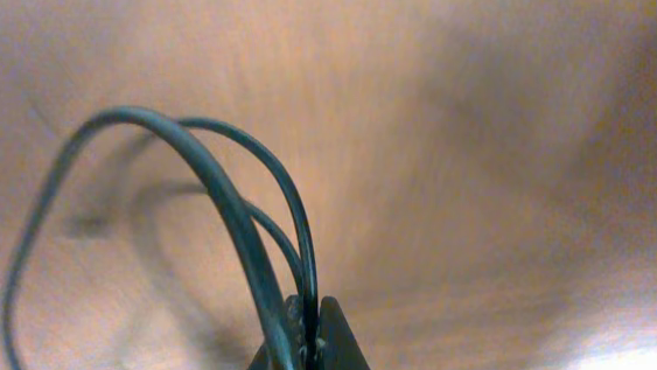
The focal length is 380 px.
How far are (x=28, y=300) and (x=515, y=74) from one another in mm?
243

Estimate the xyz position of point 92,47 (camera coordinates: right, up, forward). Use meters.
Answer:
(-0.116, 0.068, 0.182)

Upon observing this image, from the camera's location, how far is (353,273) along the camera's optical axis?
163 millimetres

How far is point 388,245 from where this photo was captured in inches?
6.43

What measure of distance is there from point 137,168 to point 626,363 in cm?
22.1

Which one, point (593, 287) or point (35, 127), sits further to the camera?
point (35, 127)

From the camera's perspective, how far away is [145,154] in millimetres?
170

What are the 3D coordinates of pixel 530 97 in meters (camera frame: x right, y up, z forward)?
(0.088, 0.038, 0.166)

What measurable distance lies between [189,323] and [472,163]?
0.464 feet

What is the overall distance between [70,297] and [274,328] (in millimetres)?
155

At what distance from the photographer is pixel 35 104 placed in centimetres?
18.1

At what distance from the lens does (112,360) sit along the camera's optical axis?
0.165m

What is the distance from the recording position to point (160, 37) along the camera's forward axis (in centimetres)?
18.0

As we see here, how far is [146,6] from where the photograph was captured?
183 millimetres

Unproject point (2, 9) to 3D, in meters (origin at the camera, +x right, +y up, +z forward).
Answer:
(-0.166, 0.089, 0.188)

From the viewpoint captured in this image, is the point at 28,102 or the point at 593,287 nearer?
the point at 593,287

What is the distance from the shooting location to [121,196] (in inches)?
6.74

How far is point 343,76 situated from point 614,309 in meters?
0.149

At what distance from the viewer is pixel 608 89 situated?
0.539 ft
